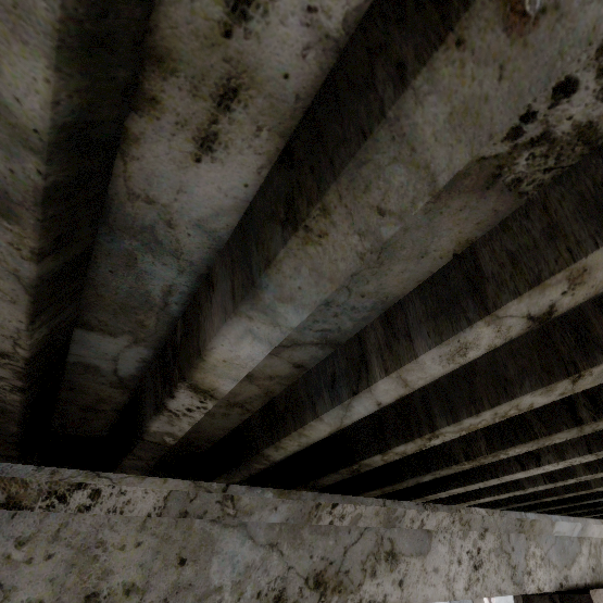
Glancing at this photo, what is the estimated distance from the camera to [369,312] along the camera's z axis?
107 cm

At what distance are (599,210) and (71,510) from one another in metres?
1.61

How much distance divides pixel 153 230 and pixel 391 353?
0.73m

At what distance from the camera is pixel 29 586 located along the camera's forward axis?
1042mm

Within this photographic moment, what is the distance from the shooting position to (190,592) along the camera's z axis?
1.23m

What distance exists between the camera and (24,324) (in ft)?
2.66

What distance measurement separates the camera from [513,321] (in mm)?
839

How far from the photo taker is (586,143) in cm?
66

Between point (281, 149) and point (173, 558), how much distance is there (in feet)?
4.49

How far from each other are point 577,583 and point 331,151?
133 inches

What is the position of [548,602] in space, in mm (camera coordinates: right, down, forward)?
(1687, 2052, 2334)

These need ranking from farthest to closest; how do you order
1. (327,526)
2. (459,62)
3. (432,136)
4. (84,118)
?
(327,526), (84,118), (432,136), (459,62)

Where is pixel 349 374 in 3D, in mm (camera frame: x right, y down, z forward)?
(164, 246, 1176)

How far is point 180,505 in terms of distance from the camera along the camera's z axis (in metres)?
1.26

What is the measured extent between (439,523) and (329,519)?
71 centimetres

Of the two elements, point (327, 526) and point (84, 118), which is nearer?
point (84, 118)

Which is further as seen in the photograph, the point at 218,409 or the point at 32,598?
the point at 218,409

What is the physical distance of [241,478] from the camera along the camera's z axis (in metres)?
1.95

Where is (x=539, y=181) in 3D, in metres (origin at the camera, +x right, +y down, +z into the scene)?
(0.51, -0.26, 0.73)

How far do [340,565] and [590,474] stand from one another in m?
1.79

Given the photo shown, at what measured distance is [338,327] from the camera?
1132 mm

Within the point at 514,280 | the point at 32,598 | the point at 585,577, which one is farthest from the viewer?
the point at 585,577

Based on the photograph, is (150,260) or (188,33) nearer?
(188,33)
